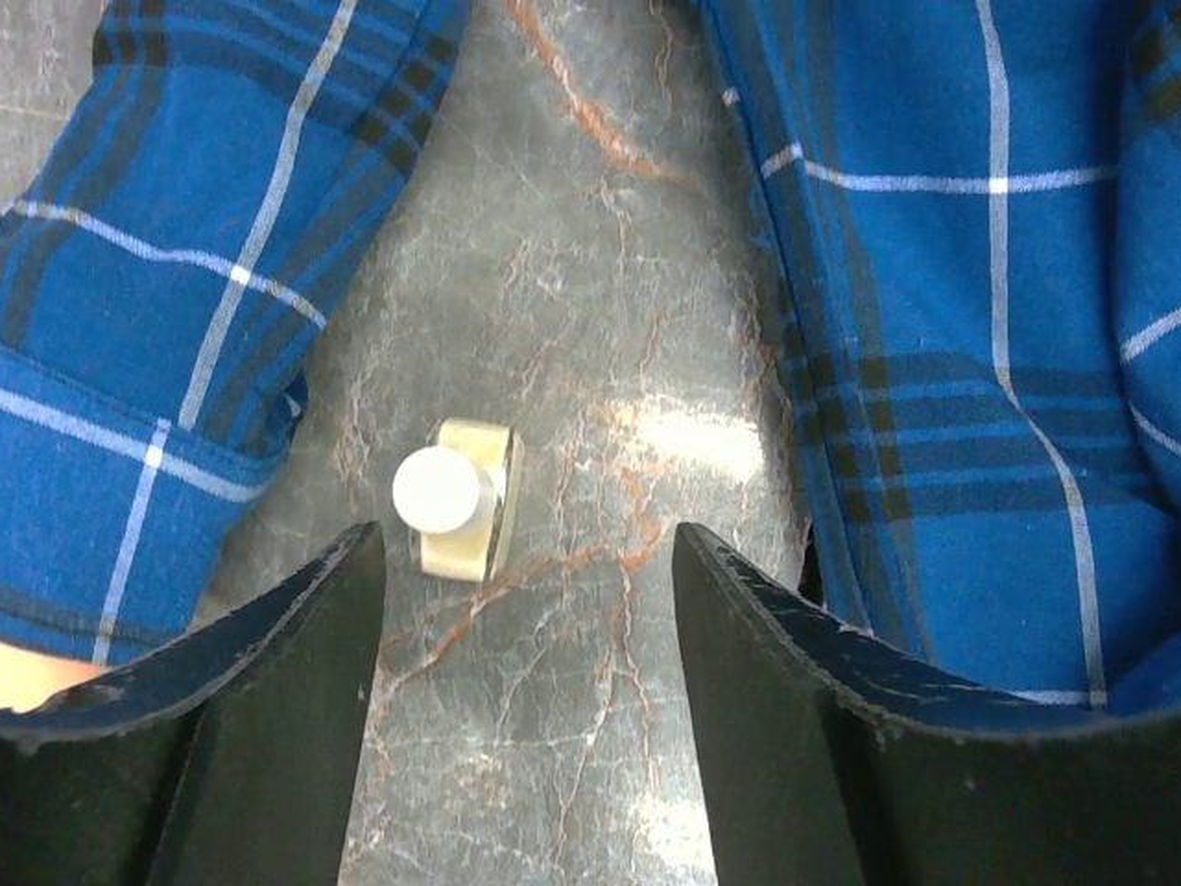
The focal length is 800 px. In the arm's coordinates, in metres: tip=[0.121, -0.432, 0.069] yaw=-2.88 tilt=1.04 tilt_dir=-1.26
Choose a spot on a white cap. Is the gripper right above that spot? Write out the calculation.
White cap: pixel (458, 504)
Where the gripper would land: (549, 550)
Error right in the picture: about -0.012 m
Error up in the picture: about 0.006 m
Picture right, in the arm's axes = (cos(yaw), sin(yaw)) = (cos(-2.88), sin(-2.88)) = (-0.966, -0.259)
Picture up, in the arm's axes = (-sin(yaw), cos(yaw)) = (0.259, -0.966)
Move = error right * picture right + error up * picture up = -0.012 * (-0.966, -0.259) + 0.006 * (0.259, -0.966) = (0.013, -0.003) m
New position = tip + move = (0.121, -0.432) + (0.013, -0.003) = (0.134, -0.435) m
Distance to move = sqrt(0.013^2 + (-0.003)^2) = 0.013 m
Lined up (within 0.02 m)? 0.013 < 0.02, so yes
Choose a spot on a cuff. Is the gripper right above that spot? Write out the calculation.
Cuff: pixel (98, 425)
Where the gripper would land: (549, 550)
Error right in the picture: about -0.088 m
Error up in the picture: about 0.025 m
Picture right, in the arm's axes = (cos(yaw), sin(yaw)) = (cos(-2.88), sin(-2.88)) = (-0.966, -0.259)
Picture up, in the arm's axes = (-sin(yaw), cos(yaw)) = (0.259, -0.966)
Move = error right * picture right + error up * picture up = -0.088 * (-0.966, -0.259) + 0.025 * (0.259, -0.966) = (0.091, -0.001) m
New position = tip + move = (0.121, -0.432) + (0.091, -0.001) = (0.212, -0.433) m
Distance to move = sqrt(0.091^2 + (-0.001)^2) = 0.091 m
Lined up (within 0.02 m)? 0.091 >= 0.02, so no
